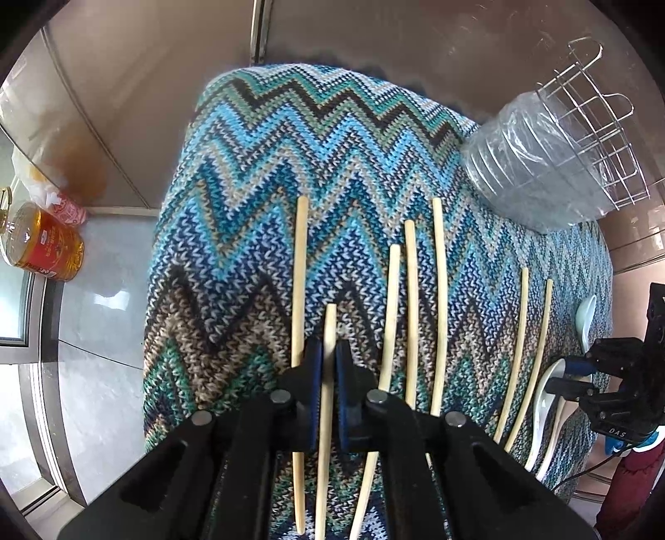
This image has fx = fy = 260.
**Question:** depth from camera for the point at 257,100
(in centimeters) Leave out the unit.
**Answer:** 13.3

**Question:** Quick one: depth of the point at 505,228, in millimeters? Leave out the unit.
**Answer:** 172

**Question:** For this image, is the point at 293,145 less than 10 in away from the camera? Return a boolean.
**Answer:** true

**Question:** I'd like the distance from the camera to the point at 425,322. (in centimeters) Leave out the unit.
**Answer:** 13.6

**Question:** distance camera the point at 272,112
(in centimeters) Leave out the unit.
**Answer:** 13.5

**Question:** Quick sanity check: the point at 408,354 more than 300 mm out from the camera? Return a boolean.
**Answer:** false

